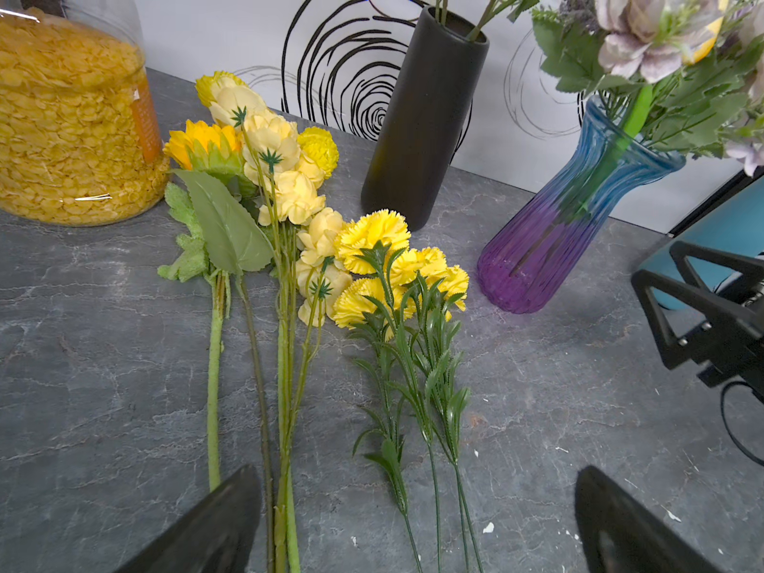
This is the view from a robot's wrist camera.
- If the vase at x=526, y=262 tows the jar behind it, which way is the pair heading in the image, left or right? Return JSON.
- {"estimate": "right"}
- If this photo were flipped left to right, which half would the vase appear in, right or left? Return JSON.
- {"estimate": "left"}
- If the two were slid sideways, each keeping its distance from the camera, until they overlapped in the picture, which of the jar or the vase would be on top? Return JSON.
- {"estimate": "the jar"}
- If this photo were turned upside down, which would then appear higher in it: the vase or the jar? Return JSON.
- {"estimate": "the vase"}
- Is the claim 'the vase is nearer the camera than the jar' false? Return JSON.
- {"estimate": "yes"}
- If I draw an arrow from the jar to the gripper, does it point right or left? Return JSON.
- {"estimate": "right"}
